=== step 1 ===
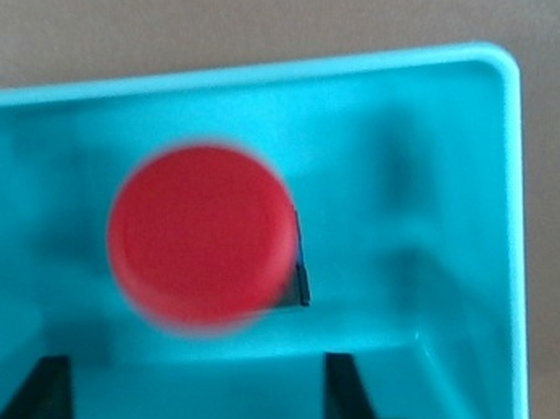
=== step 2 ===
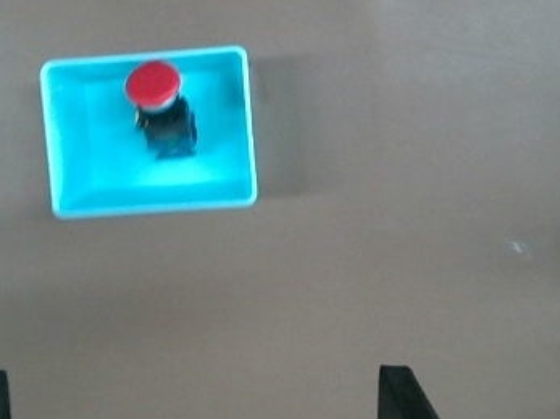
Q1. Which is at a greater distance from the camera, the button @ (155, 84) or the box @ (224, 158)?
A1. the box

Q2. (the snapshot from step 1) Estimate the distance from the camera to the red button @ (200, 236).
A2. 10.0 centimeters

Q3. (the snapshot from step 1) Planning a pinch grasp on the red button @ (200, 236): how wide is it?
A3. 3.1 centimeters

